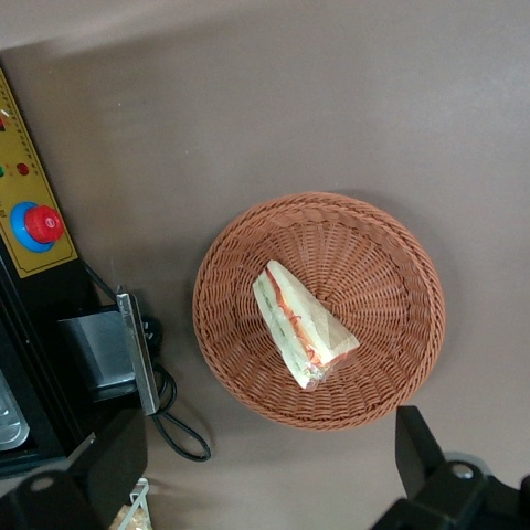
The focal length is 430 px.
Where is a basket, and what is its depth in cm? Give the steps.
Position in the image: (352, 254)
Endpoints: (193, 310), (444, 310)
Apparent span = 444 - 193 = 251 px
True span ≈ 28.8 cm
Distance from the camera = focal length · true span / apparent span = 430 · 28.8 / 251 = 49.3 cm
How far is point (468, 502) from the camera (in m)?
0.093
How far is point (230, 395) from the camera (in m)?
0.596
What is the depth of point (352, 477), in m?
0.617
